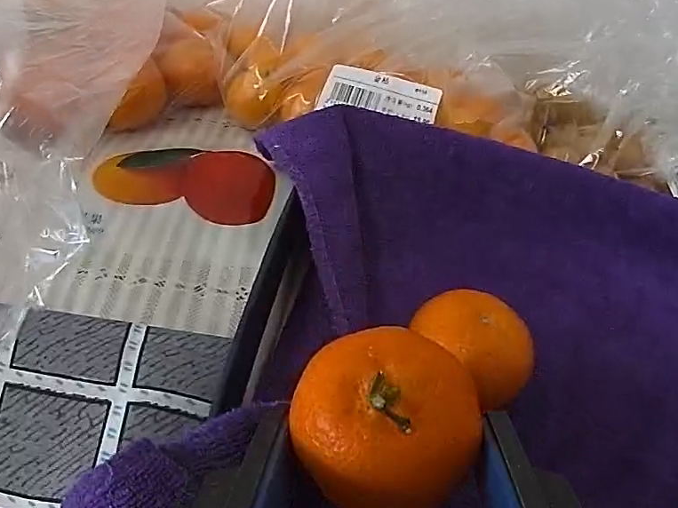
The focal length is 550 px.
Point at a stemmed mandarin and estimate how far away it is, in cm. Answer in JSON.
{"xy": [384, 421], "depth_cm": 9.9}
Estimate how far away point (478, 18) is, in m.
0.275
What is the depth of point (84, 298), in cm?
17.1
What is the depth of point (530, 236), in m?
0.235
